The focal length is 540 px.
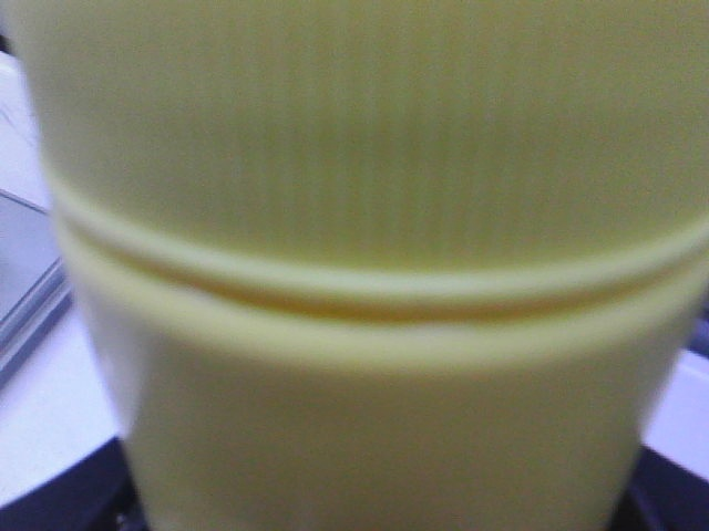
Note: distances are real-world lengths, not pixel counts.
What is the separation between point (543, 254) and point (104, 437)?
0.30 meters

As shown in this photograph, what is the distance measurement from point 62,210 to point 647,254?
6.8cm

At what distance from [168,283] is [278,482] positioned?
23mm

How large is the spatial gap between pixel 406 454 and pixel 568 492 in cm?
3.5

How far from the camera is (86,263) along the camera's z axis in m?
0.06

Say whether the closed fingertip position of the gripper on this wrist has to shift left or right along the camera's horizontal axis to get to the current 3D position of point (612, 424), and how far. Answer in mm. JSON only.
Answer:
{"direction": "right", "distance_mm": 22}

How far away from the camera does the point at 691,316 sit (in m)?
0.07

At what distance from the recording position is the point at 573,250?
2.27 inches

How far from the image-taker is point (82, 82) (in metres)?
0.05

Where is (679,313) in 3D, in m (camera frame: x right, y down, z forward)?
(0.039, 0.007, 0.065)

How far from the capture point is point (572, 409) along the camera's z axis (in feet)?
0.17

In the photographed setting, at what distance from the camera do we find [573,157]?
5.4cm

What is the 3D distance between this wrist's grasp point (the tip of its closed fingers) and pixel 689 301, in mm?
68

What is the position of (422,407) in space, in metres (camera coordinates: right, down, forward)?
(0.008, 0.018, 0.065)

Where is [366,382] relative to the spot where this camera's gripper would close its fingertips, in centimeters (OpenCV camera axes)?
(-0.2, -2.1, -7.1)

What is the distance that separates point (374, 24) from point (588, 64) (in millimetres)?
19

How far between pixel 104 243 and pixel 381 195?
0.103 ft

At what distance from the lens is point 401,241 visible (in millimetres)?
55

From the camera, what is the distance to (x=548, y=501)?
0.205ft

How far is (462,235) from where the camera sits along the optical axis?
0.06m

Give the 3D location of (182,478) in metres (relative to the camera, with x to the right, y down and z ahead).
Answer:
(-0.019, 0.025, 0.061)
